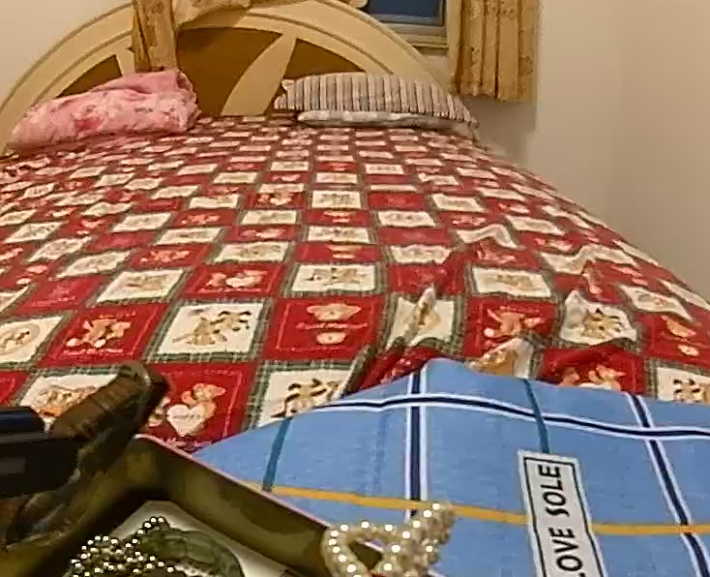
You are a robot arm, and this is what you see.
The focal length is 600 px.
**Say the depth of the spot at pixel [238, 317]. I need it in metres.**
0.491 m.

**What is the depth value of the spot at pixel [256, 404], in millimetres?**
397 mm.

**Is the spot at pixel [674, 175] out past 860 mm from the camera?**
Yes.

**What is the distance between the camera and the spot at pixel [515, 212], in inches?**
36.0 in.

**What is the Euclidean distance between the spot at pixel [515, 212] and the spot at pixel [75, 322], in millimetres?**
670 mm.

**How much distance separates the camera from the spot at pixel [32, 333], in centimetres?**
48.0 cm.

